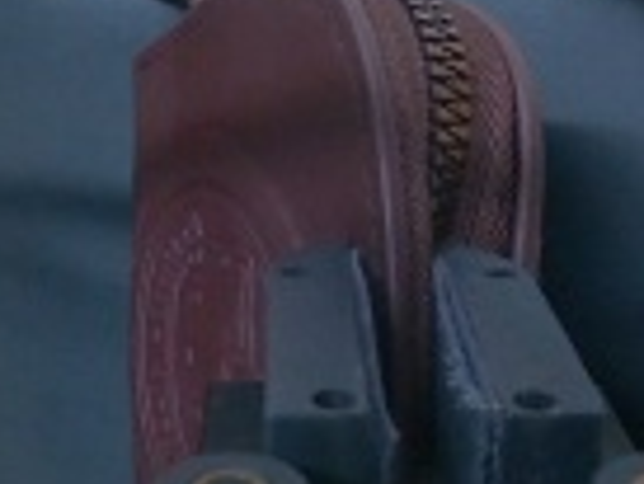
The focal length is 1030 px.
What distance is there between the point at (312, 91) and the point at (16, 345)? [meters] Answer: 0.139
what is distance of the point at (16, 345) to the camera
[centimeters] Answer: 22.2
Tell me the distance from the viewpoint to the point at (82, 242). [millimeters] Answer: 215
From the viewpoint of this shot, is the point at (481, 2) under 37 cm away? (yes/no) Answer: yes
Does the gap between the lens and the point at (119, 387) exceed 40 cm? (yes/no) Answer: no
